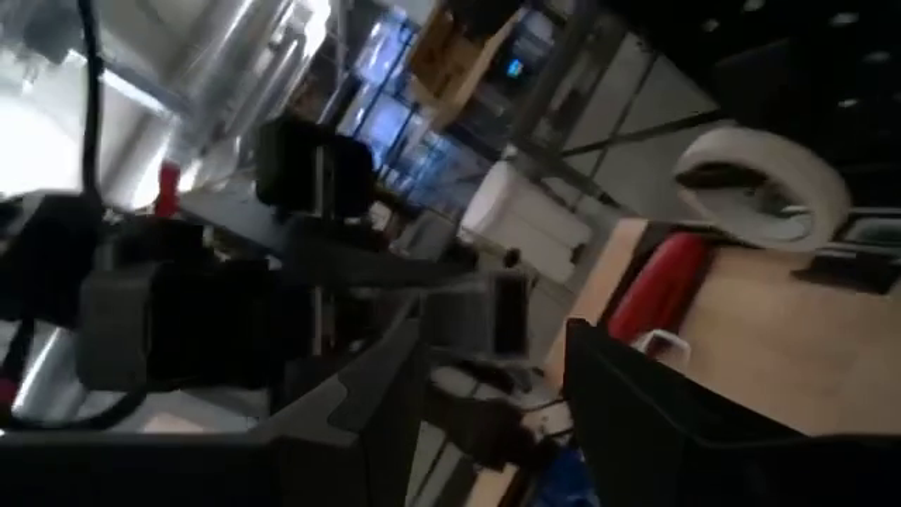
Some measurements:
Is the tape roll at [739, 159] to the gripper's left or to its right? Answer: right
Would the gripper still be short of the tape roll after advancing 24cm in the direction it points? True or false? Answer: false
